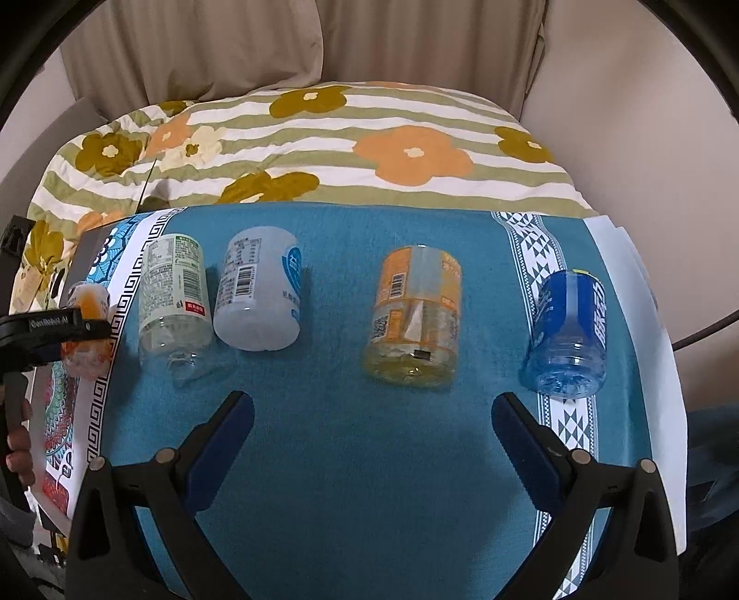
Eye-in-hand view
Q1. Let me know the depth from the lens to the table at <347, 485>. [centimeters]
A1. 16.8 centimeters

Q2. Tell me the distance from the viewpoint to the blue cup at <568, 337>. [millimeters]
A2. 159 millimeters

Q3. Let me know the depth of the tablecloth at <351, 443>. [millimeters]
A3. 181 millimeters

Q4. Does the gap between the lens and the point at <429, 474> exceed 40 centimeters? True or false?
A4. False

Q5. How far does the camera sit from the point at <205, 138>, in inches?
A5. 26.9 inches

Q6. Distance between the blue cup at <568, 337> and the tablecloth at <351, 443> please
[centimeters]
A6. 16.6 centimeters

